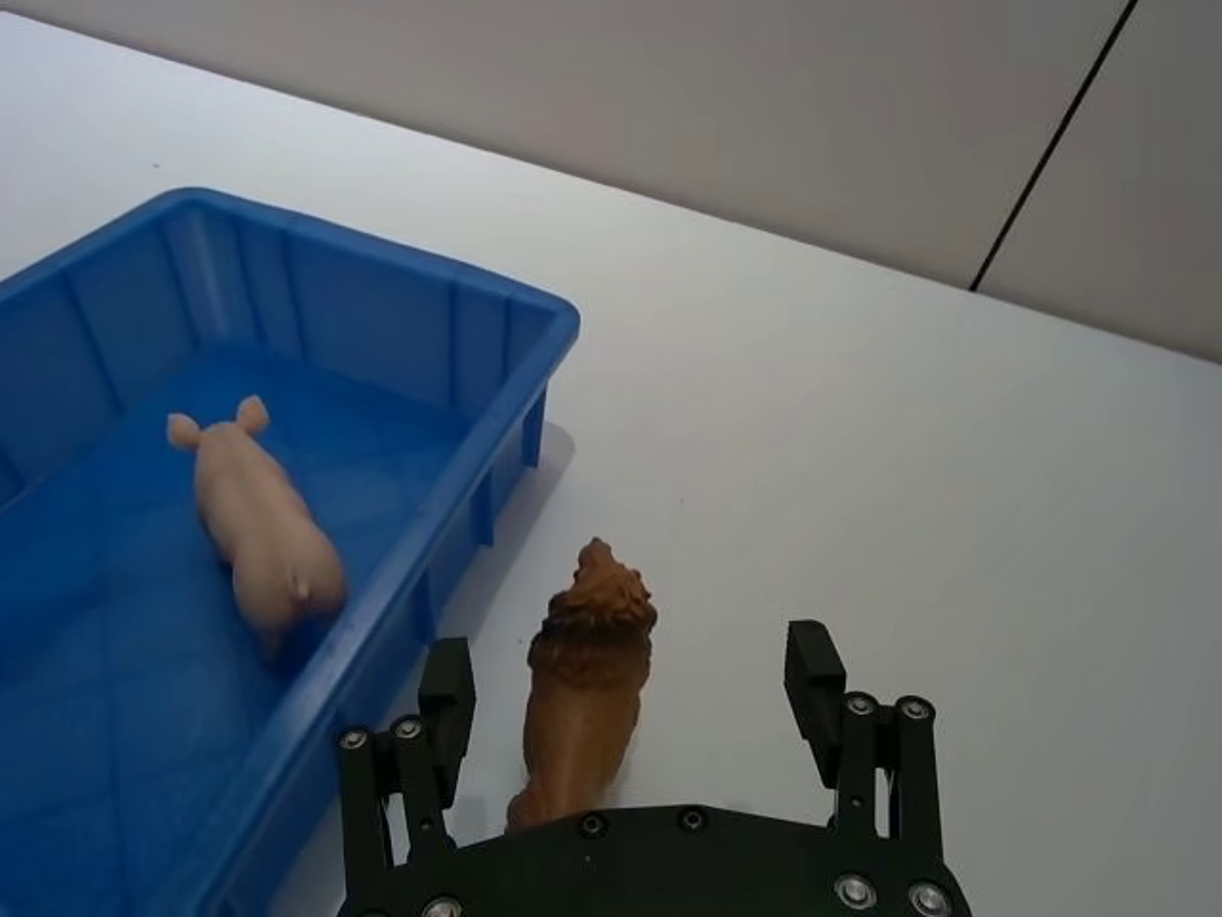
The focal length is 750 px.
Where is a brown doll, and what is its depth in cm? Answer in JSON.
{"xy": [589, 690], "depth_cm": 19.7}
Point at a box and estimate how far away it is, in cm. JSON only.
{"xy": [384, 268], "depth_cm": 29.5}
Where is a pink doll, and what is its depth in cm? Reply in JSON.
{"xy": [258, 526], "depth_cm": 21.9}
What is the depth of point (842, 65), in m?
0.44
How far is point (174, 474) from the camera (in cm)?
28.9
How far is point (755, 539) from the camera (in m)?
0.32
